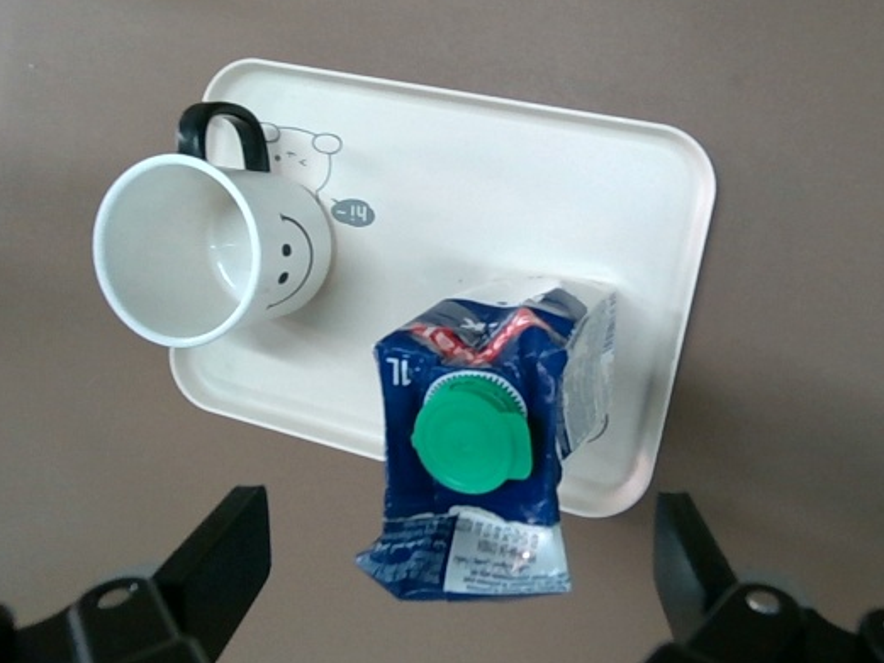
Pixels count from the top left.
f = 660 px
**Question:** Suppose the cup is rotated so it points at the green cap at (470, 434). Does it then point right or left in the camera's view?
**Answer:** Right

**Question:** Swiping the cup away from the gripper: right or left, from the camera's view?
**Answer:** Left

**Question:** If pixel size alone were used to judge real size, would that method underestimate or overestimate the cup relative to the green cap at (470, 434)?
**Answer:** Underestimate

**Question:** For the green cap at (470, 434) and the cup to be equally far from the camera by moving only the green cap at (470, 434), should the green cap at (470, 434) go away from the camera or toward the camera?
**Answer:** Away from the camera

